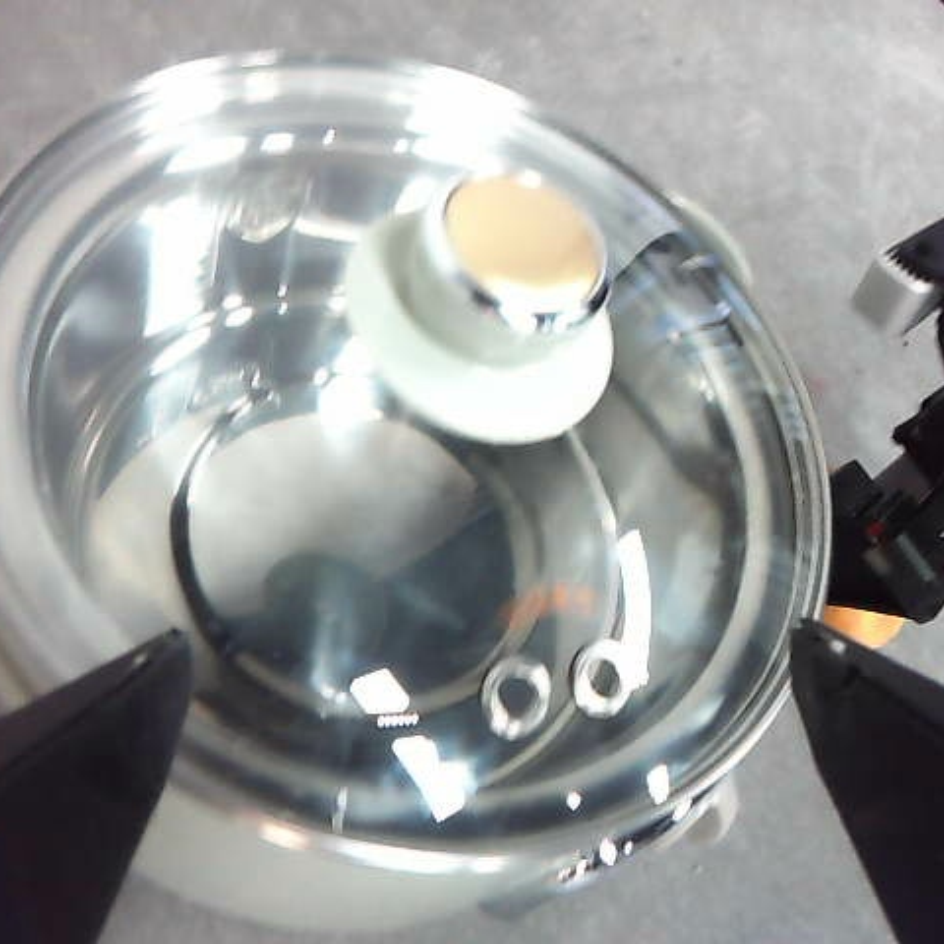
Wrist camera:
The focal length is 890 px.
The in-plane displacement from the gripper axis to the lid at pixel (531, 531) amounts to 1.6 centimetres right and 7.4 centimetres down.
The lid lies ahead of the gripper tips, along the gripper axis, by 20.8 centimetres.
